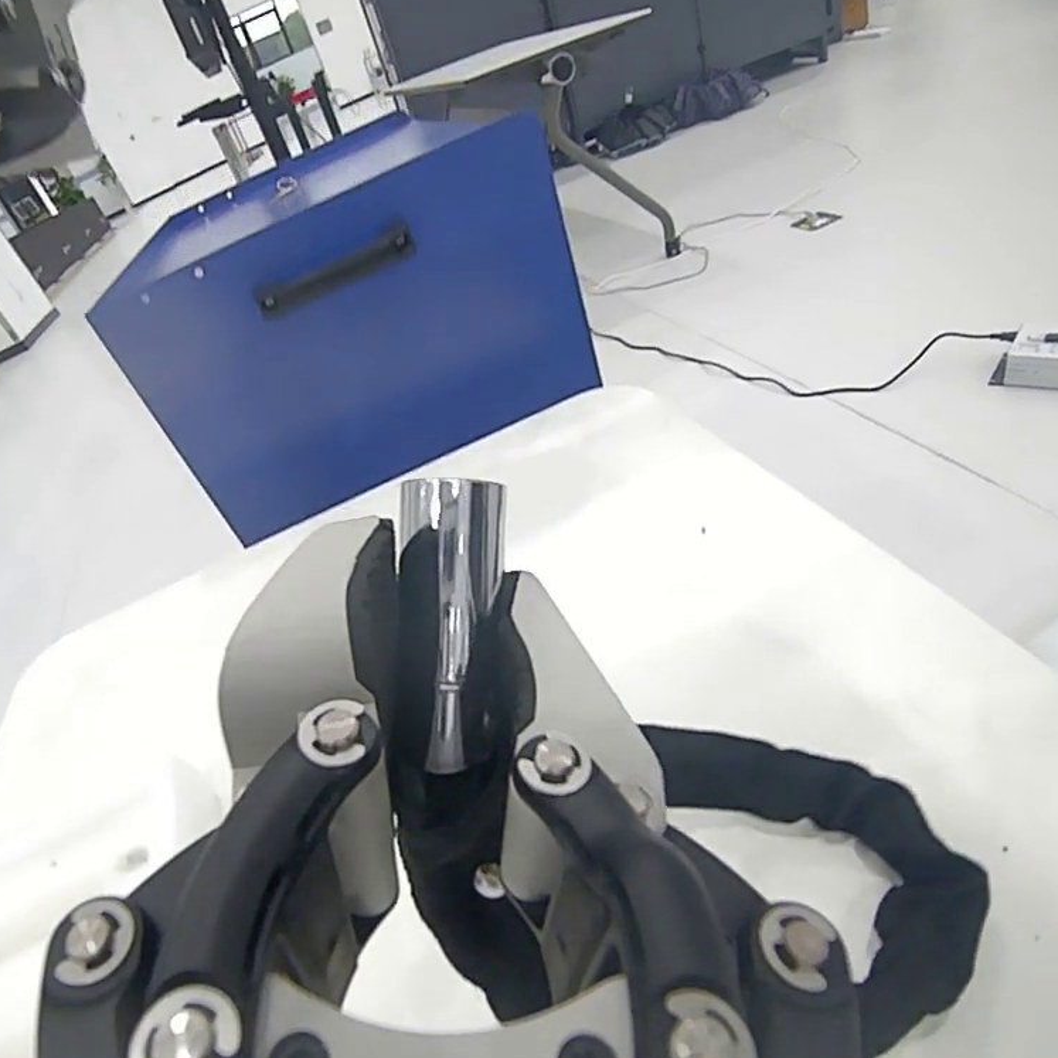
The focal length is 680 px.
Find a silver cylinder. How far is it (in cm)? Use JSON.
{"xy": [451, 524], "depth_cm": 11.7}
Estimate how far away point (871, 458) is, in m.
1.348
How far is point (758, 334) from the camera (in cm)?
185.4
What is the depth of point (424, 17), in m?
3.241
